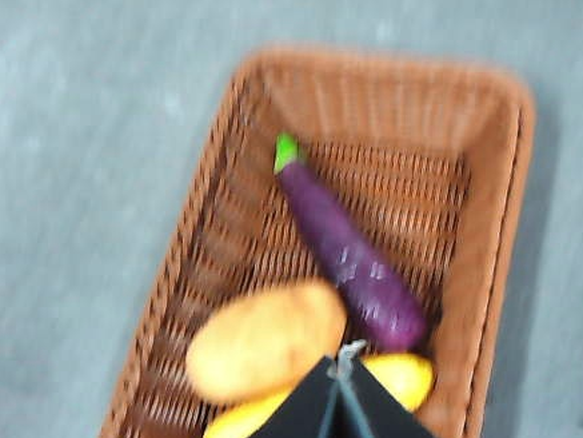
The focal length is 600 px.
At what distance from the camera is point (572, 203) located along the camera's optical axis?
38.3 cm

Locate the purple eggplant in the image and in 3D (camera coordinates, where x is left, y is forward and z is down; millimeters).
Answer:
(350,258), at (-34, 346, 23)

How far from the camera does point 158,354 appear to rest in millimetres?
347

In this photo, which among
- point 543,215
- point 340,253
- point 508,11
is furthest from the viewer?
point 508,11

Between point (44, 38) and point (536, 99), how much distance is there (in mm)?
406

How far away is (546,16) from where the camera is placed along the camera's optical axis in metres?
0.45

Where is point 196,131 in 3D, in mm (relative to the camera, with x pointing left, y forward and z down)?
(71, 471, -66)

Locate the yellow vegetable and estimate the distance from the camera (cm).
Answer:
(402, 378), 31.9 cm

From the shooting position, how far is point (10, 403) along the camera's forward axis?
41.4cm

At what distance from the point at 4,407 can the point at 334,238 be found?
0.25 metres

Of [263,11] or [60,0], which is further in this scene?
[60,0]

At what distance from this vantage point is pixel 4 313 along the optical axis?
44.3 cm

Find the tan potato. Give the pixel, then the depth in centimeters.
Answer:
[266,341], 31.7 centimeters

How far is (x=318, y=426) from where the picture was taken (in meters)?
0.09

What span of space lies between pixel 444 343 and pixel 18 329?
0.29m

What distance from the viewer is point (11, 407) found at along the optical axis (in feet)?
1.35

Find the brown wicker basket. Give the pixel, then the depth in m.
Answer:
(496, 174), 0.349 m

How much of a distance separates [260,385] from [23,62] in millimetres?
371

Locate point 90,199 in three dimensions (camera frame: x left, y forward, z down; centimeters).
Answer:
(14.9, 46.6, -1.4)

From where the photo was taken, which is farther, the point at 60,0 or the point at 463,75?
the point at 60,0

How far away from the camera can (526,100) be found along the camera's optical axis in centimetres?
34.8
